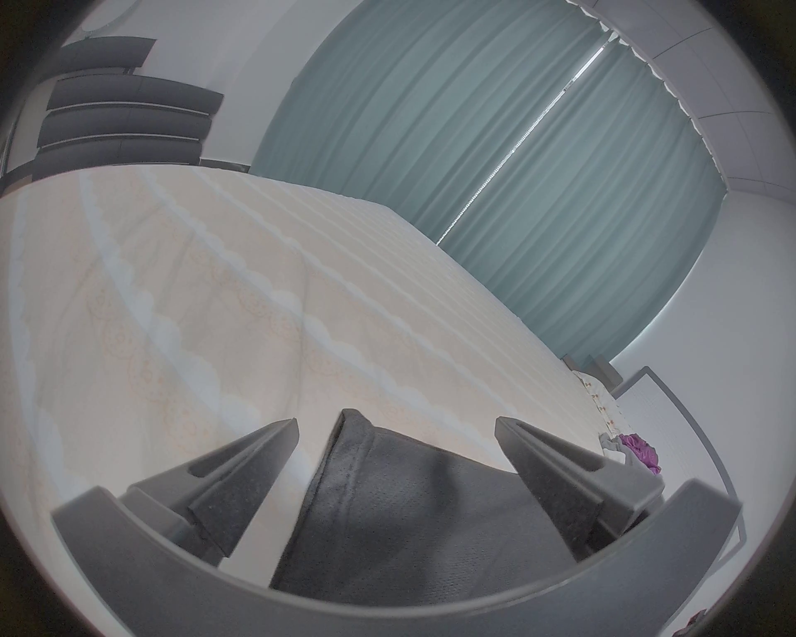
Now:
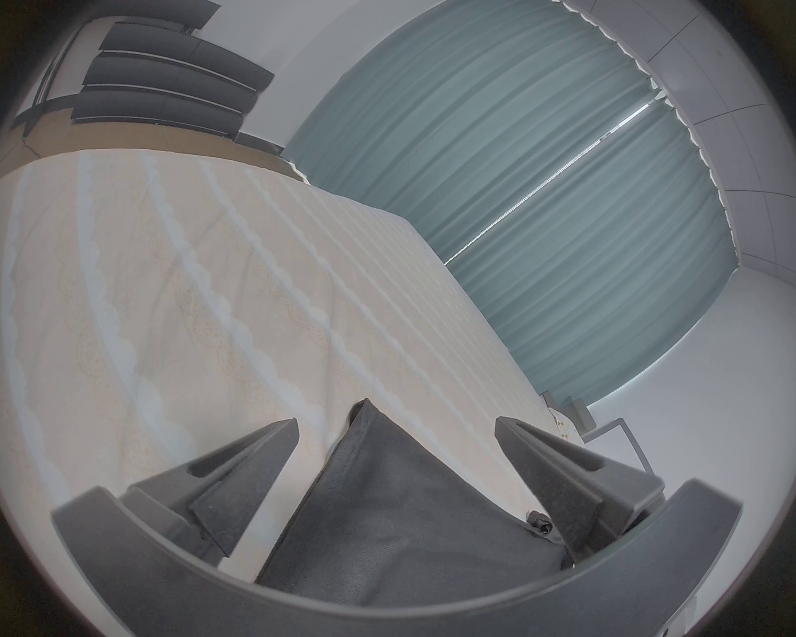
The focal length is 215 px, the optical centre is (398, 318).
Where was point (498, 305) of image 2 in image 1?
[501, 274]
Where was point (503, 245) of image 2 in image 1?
[492, 213]
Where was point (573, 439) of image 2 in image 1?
[605, 397]
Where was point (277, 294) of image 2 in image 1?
[224, 279]
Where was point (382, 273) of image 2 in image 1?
[368, 250]
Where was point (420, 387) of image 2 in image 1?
[442, 372]
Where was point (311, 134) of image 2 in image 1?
[273, 145]
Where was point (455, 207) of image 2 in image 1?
[435, 184]
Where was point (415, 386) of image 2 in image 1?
[436, 371]
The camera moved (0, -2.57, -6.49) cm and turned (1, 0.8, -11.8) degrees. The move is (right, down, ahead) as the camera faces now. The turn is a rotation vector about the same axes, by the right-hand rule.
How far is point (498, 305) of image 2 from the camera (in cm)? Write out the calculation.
Same point in image 1: (501, 274)
Lens distortion: small
With the camera's turn undone = (501, 274) rotated by (-1, -0.8, 11.8) degrees = (503, 300)
Shift in x = 503 − 498 = 5 px, too small to triangulate
Depth ≈ 135.7 cm
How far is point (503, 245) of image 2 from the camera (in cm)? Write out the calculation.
Same point in image 1: (492, 213)
Lens distortion: too large to triangulate
Depth ≈ 122.9 cm
